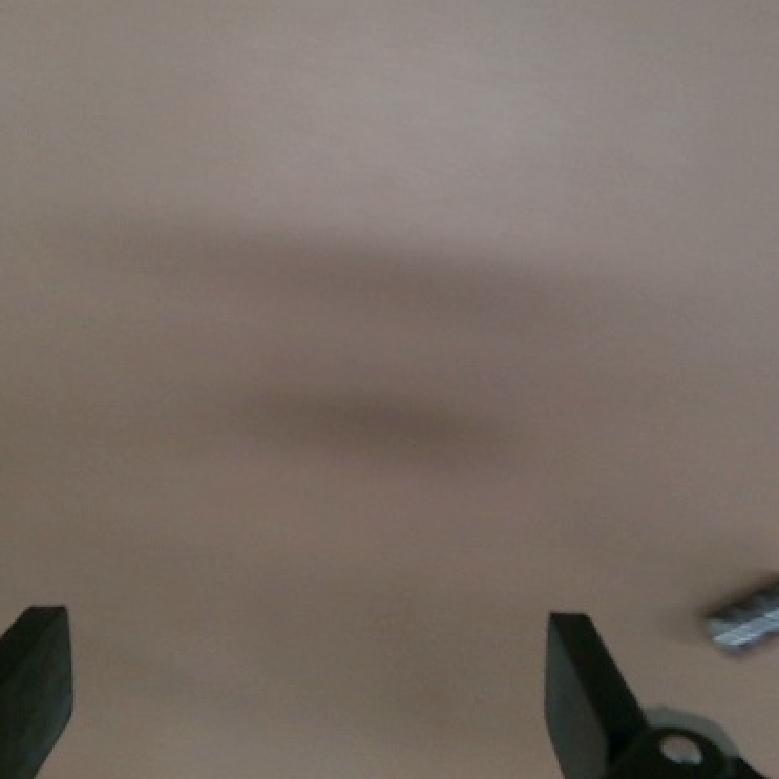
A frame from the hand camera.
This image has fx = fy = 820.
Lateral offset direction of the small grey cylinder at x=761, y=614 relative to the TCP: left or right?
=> right
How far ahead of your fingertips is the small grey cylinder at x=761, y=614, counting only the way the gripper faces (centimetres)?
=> 32.2 centimetres
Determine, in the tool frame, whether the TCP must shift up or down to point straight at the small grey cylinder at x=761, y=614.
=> down
